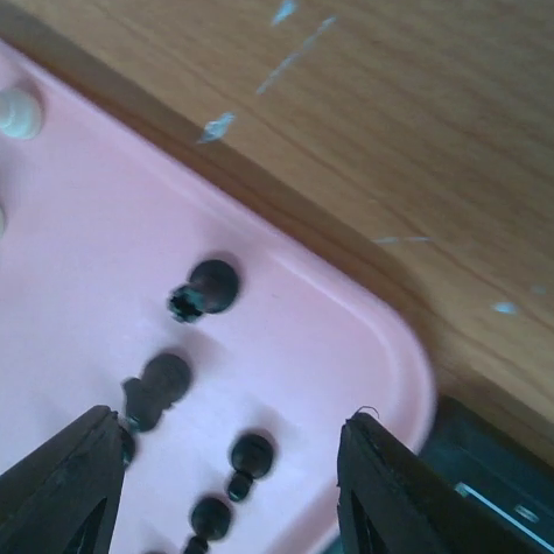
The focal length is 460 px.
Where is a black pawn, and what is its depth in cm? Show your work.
Location: (253, 454)
Opposite edges: (230, 454), (259, 478)
Size in the image = √((259 - 230)² + (478 - 454)²) = 38 px
True size ≈ 1.3 cm
Depth = focal length × true size / size in the image = 460 × 1.3 / 38 = 15.7 cm
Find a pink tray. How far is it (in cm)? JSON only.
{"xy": [113, 222], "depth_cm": 15.8}
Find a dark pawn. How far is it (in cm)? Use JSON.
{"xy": [165, 381], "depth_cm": 15.2}
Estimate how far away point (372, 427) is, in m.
0.082
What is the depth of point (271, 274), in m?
0.145
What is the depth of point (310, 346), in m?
0.146
